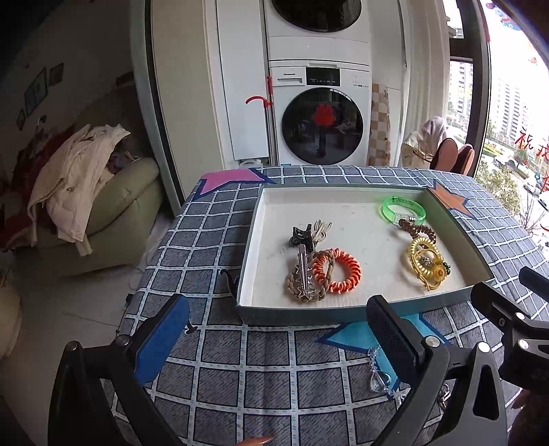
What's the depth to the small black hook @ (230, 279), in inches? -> Approx. 9.2 inches
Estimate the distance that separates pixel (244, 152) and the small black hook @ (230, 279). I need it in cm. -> Approx. 116.8 centimetres
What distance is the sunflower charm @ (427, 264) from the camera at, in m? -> Approx. 0.210 metres
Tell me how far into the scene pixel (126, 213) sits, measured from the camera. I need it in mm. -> Approx. 722 millimetres
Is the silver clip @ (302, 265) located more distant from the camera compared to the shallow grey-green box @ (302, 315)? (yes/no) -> Yes
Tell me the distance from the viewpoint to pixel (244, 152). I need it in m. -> Approx. 1.247 metres
